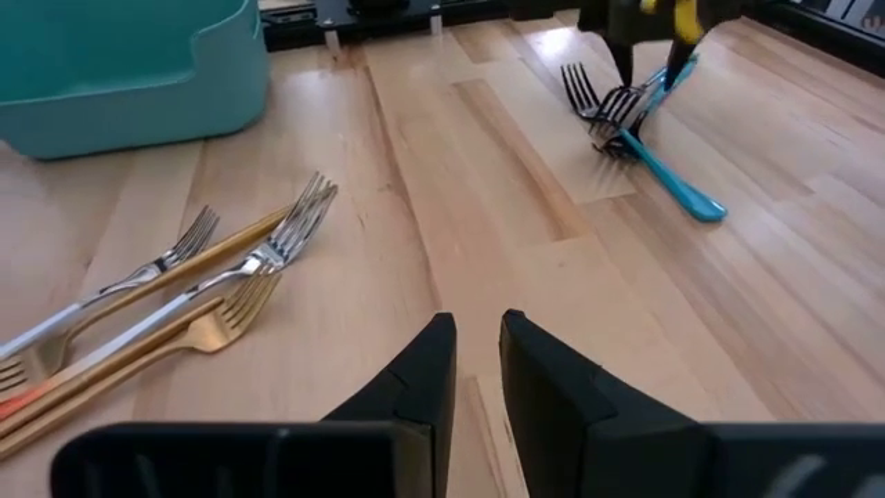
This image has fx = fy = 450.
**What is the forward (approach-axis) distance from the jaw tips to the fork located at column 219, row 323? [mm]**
93 mm.

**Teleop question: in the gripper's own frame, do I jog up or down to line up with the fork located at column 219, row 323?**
Down.

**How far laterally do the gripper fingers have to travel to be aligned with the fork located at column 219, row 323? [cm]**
Left 11.7 cm.

